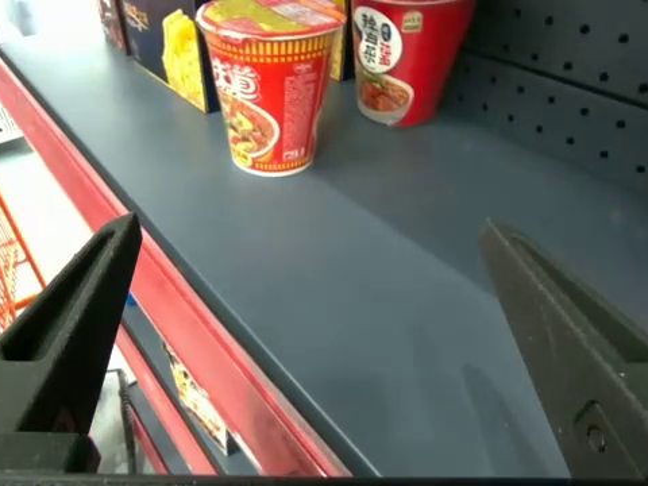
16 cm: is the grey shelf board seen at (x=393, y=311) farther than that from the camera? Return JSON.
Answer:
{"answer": true}
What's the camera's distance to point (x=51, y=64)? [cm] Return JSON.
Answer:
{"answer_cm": 47.1}
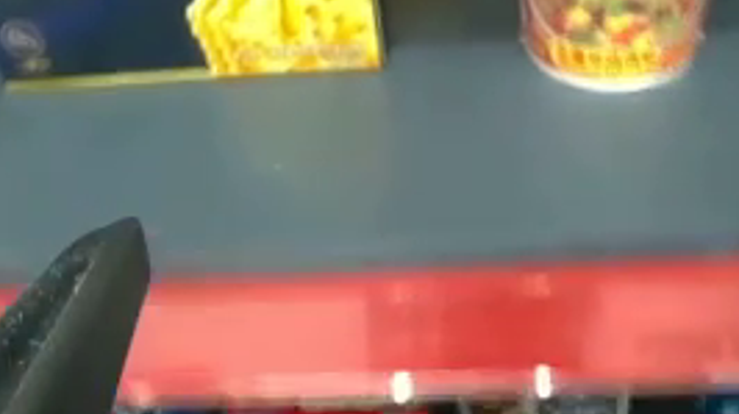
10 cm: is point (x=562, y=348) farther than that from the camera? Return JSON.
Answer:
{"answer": true}
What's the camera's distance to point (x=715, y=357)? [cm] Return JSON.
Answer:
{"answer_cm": 27.4}
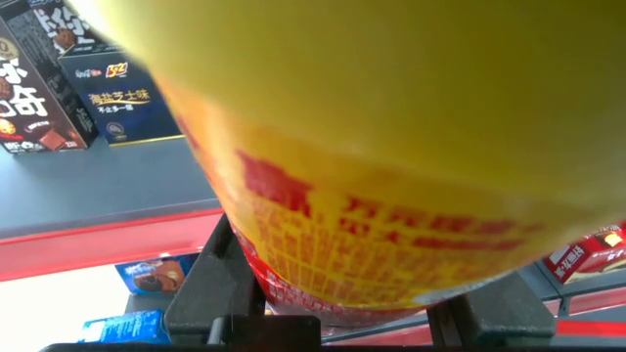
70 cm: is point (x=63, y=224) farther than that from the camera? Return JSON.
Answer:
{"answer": false}
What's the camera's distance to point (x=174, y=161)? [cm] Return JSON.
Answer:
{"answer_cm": 33.8}
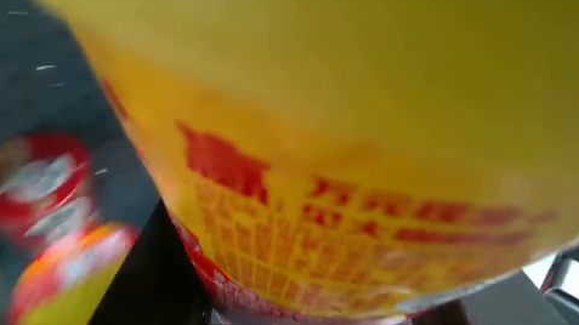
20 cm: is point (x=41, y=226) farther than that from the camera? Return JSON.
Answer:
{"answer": true}
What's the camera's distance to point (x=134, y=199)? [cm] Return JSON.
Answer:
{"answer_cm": 44.3}
